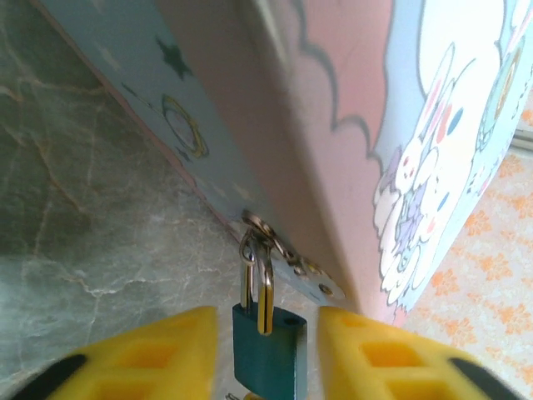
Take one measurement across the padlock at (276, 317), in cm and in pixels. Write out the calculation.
Physical span ≈ 2.2 cm
Edge pixels: (232, 317), (301, 317)
Span in the image = 301 − 232 = 69 px
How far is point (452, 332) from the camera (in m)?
0.612
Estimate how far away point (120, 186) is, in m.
0.103
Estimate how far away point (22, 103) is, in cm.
7.7
